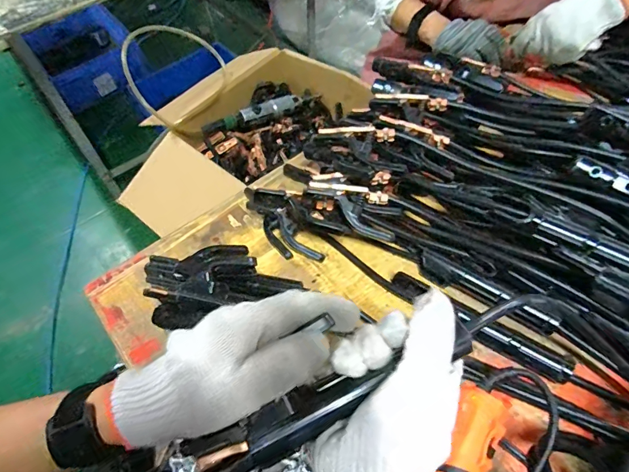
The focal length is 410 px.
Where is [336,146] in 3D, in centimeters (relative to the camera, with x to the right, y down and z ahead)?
(2.8, -11.6, 53.2)

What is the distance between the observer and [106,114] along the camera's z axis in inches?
80.97

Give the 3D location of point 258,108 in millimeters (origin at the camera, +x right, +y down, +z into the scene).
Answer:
(-126, -282, 901)

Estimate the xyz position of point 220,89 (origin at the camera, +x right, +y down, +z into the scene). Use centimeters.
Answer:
(-20.5, -31.7, 87.9)

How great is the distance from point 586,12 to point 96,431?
2.525ft

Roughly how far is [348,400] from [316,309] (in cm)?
5.9

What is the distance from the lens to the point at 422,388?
25.1cm

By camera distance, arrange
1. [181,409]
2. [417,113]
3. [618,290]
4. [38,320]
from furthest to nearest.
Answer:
[38,320], [417,113], [618,290], [181,409]

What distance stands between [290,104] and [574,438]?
2.600 ft

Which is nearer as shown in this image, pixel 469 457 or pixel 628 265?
pixel 469 457

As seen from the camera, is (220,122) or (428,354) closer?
(428,354)

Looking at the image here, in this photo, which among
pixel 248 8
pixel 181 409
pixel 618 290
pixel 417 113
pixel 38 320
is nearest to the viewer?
pixel 181 409

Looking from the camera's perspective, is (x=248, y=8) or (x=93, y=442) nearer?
(x=93, y=442)

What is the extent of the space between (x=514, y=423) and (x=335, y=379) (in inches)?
10.44

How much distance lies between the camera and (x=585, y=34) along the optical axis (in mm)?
605

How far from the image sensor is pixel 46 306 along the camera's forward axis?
1.430 metres

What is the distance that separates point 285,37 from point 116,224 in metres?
1.222

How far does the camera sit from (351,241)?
53.4 cm

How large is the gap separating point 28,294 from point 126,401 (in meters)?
1.515

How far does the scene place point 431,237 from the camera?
49.7 cm

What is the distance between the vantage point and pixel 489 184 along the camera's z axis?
51.4cm

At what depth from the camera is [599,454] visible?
1.224 ft

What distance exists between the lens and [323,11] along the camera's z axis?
5.920 ft
